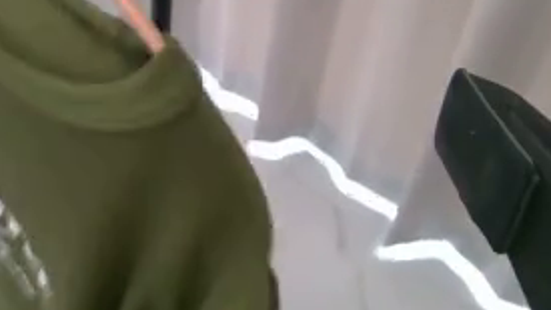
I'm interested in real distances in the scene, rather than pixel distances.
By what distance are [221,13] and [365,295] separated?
75.4cm

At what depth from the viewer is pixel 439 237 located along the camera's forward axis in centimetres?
149.1

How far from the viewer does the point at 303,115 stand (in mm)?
1616

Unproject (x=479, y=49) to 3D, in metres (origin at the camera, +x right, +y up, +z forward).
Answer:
(0.336, 0.182, 1.156)

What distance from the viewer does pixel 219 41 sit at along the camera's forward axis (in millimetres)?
1698

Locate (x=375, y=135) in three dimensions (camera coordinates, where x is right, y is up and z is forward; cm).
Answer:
(20.8, 4.6, 146.0)

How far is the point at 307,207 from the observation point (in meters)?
1.568

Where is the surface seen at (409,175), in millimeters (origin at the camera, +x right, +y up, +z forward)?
(275, -39, 1448)

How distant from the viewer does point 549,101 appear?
1172mm

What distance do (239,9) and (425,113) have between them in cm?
51.2

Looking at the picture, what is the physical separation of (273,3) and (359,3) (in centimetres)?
17.9

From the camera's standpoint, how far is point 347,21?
140.4cm

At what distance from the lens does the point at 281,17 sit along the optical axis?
140.5 centimetres

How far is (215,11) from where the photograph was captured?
1.648 m

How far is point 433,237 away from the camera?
1.493 m
